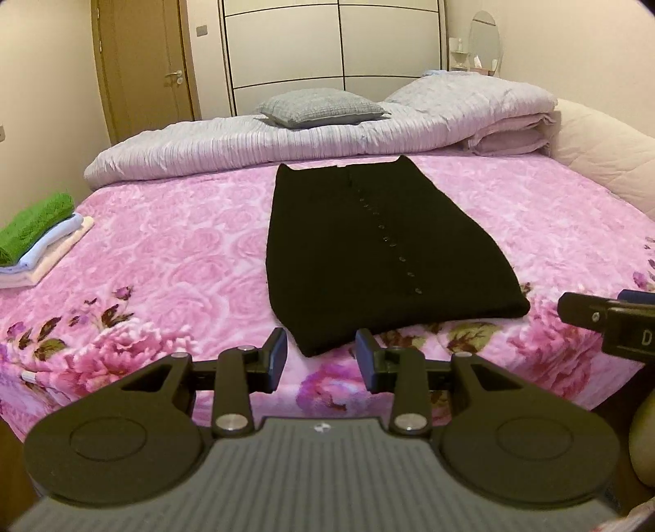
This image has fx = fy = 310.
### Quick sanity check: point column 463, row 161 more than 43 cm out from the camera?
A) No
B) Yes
B)

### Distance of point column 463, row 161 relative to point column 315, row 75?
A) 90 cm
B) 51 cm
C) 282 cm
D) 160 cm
D)

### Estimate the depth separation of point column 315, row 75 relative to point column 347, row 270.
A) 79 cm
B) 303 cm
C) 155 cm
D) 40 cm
C)

